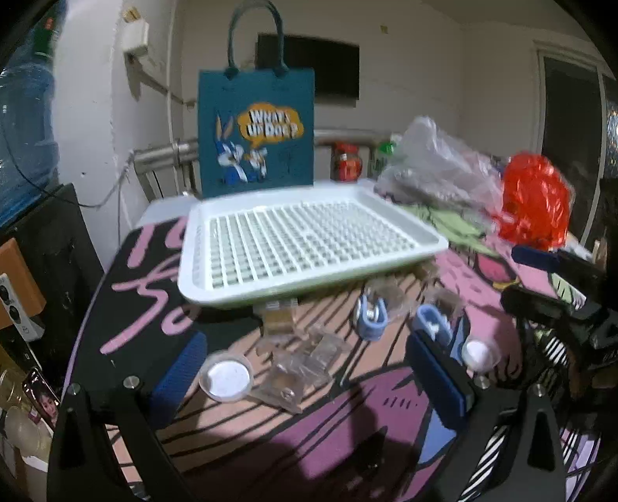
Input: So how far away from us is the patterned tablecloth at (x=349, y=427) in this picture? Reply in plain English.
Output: I'd estimate 0.124 m.
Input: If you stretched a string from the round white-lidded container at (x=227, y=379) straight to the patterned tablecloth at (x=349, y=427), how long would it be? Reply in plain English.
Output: Estimated: 0.093 m.
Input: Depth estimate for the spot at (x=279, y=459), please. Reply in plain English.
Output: I'd estimate 0.103 m.
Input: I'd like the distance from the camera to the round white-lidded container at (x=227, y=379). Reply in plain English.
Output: Estimated at 0.151 m.
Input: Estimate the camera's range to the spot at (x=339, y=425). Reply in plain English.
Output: The depth is 0.125 m.
